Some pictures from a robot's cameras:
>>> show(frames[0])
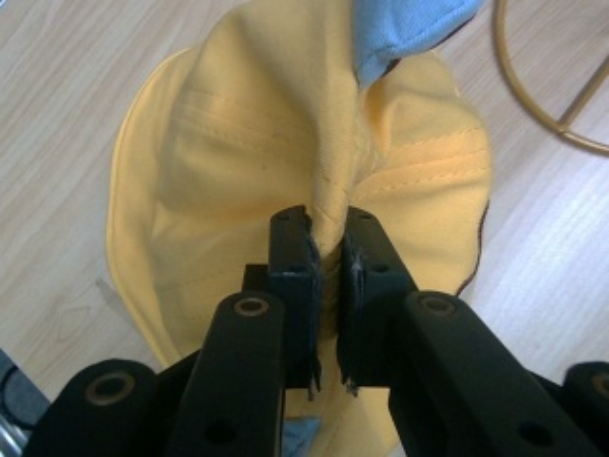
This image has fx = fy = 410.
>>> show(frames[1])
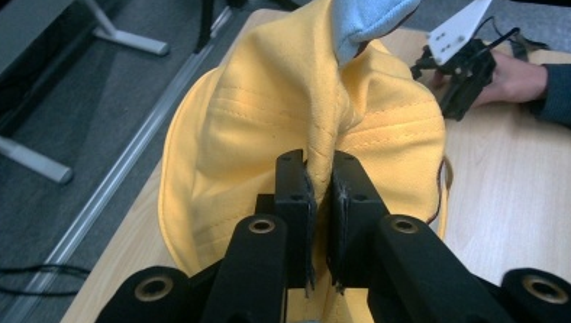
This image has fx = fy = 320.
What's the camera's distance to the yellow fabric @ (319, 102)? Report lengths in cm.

9.6

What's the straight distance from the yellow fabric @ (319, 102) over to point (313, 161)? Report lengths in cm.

1.8

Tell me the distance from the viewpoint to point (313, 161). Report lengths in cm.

9.6

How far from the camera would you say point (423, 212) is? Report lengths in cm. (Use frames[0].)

14.9

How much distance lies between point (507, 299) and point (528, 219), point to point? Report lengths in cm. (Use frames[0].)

4.9

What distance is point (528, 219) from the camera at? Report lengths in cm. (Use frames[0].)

24.9

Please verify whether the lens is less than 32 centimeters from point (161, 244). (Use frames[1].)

no

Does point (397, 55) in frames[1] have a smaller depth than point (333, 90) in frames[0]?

no

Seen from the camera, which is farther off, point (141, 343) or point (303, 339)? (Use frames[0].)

point (141, 343)

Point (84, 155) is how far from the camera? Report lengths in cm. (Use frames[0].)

27.2

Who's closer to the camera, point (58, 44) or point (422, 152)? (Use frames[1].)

point (422, 152)

